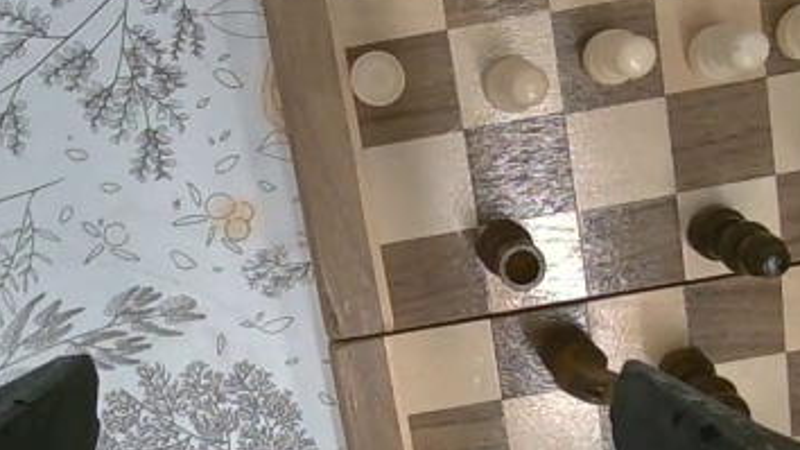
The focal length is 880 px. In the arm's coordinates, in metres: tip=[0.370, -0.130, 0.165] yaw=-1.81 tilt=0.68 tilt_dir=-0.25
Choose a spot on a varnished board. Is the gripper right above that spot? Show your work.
Varnished board: at (398, 186)
Going straight down, the gripper lands at: (349, 252)
Error right in the picture ≈ 0.015 m
Error up in the picture ≈ 0.020 m
Picture right, in the arm's axes = (cos(yaw), sin(yaw)) = (cos(-1.81), sin(-1.81)) = (-0.237, -0.972)
Picture up, in the arm's axes = (-sin(yaw), cos(yaw)) = (0.972, -0.237)
Move = error right × picture right + error up × picture up = 0.015 × (-0.237, -0.972) + 0.020 × (0.972, -0.237) = (0.016, -0.019) m
New position = tip + move = (0.370, -0.130) + (0.016, -0.019) = (0.386, -0.149) m
Distance to move = √(0.016² + (-0.019)²) = 0.025 m
Lined up (within 0.02 m)? 0.025 ≥ 0.02, so no
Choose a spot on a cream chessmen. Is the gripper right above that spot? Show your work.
Cream chessmen: at (640, 96)
Going straight down, the gripper lands at: (349, 252)
Error right in the picture ≈ 0.087 m
Error up in the picture ≈ 0.048 m
Picture right, in the arm's axes = (cos(yaw), sin(yaw)) = (cos(-1.81), sin(-1.81)) = (-0.237, -0.972)
Picture up, in the arm's axes = (-sin(yaw), cos(yaw)) = (0.972, -0.237)
Move = error right × picture right + error up × picture up = 0.087 × (-0.237, -0.972) + 0.048 × (0.972, -0.237) = (0.026, -0.096) m
New position = tip + move = (0.370, -0.130) + (0.026, -0.096) = (0.396, -0.226) m
Distance to move = √(0.026² + (-0.096)²) = 0.099 m
Lined up (within 0.02 m)? 0.099 ≥ 0.02, so no
